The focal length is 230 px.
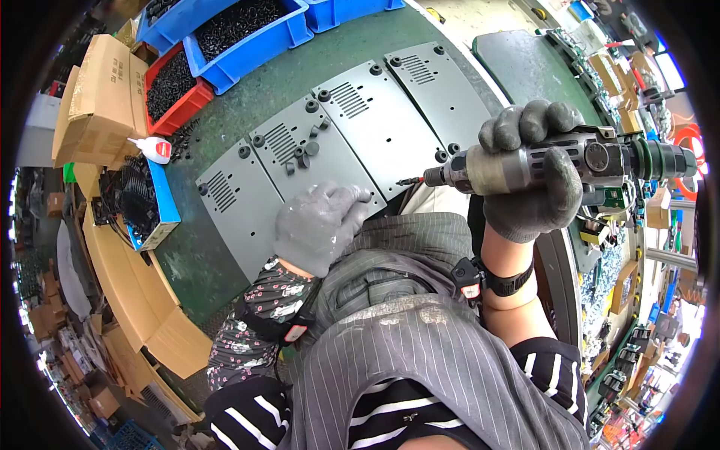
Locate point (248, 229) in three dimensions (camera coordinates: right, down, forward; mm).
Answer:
(-163, -4, 305)

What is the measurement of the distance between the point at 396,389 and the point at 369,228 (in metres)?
0.355

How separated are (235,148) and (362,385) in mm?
343

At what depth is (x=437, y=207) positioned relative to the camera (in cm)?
48.2

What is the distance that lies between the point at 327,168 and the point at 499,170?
0.220 m

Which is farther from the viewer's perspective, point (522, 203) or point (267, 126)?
point (267, 126)

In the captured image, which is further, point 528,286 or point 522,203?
point 528,286

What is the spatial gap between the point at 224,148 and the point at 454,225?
0.463m

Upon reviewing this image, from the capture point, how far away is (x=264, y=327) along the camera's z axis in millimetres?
252

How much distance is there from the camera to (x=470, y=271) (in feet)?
0.817

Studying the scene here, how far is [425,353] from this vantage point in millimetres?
205

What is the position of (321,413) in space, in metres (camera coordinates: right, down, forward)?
(-0.037, 0.164, 0.159)

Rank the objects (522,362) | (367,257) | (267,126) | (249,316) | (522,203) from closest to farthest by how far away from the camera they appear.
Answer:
(522,203), (522,362), (249,316), (267,126), (367,257)

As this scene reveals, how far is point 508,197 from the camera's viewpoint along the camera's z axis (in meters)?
0.155

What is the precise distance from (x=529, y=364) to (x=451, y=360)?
3.74 inches

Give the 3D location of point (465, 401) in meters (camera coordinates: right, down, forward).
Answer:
(0.092, 0.150, 0.147)

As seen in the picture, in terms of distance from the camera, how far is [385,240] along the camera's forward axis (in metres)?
0.490

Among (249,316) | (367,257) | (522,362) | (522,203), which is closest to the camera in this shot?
(522,203)

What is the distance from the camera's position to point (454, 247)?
1.496 feet

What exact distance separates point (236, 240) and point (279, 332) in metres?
0.147

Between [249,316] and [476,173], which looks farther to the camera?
[249,316]

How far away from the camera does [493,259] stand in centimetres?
22.7

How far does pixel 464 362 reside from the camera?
0.189 metres
